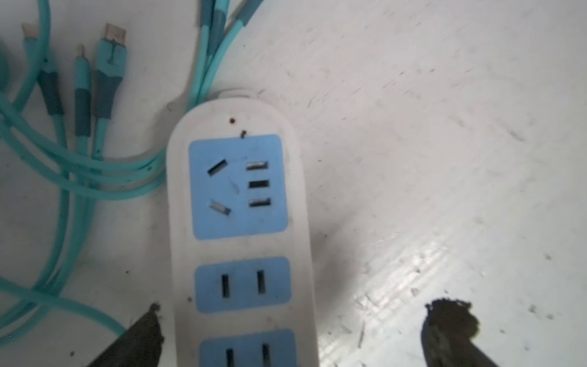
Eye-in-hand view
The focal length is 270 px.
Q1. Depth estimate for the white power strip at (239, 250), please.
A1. 10.0 centimeters.

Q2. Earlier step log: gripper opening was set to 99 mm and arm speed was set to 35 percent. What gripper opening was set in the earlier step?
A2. 99 mm

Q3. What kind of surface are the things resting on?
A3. A scuffed white surface

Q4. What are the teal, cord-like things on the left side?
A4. They are charging cables with small metal plugs at their ends.

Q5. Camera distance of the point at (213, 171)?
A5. 10.0 centimeters.

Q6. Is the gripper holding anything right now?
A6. No, there is nothing between the gripper's dark fingertips.

